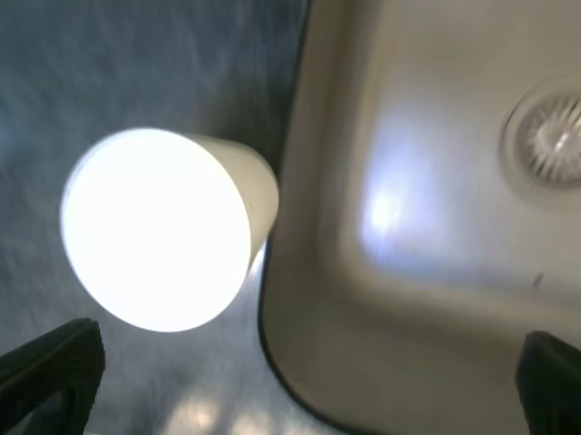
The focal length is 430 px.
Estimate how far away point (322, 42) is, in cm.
23.7
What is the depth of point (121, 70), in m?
0.241
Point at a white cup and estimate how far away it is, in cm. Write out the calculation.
Pixel: (171, 197)
Edge pixels: (62, 208), (257, 250)
Size in pixels = sqrt((257 - 62)**2 + (250 - 208)**2) = 199 px
True size ~ 7.7 cm
Distance from the camera = focal length * true size / size in pixels = 430 * 7.7 / 199 = 16.6 cm
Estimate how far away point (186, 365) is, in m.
0.266
